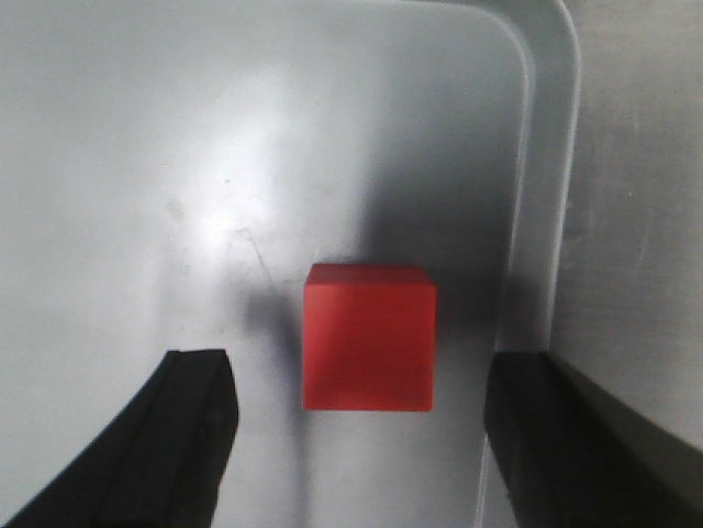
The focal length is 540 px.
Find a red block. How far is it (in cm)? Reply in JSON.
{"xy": [369, 316], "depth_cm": 13.8}
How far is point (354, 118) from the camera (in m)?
0.17
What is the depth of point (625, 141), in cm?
16.8
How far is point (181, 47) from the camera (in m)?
0.16
